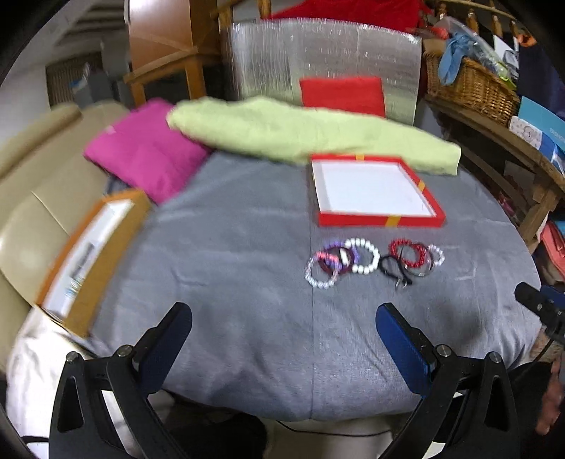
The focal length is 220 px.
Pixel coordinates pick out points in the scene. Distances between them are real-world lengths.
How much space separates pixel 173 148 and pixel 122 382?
2.003ft

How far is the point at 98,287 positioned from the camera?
0.969 ft

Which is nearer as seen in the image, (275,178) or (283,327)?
(283,327)

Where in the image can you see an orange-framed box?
(92, 258)

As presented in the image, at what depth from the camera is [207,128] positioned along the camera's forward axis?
50.1 cm

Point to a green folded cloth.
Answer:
(300, 132)

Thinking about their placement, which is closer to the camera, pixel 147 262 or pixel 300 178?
pixel 147 262

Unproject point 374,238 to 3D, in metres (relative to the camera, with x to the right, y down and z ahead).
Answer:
(0.161, -0.007, 0.354)

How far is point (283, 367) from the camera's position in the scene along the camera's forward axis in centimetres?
23.1

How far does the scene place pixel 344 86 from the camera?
811mm

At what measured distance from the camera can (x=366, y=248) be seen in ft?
1.111

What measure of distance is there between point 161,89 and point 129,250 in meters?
0.897

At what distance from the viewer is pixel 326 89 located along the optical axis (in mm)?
838

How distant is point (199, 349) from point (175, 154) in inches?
19.69

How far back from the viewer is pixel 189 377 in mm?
226

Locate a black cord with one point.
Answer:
(394,268)

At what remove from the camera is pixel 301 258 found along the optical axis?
1.102 feet

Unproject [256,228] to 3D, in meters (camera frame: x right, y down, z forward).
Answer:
(-0.048, -0.025, 0.392)

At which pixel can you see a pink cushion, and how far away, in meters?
[145, 148], 0.468 meters

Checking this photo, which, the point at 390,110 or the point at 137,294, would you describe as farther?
the point at 390,110

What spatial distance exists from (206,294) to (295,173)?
375mm
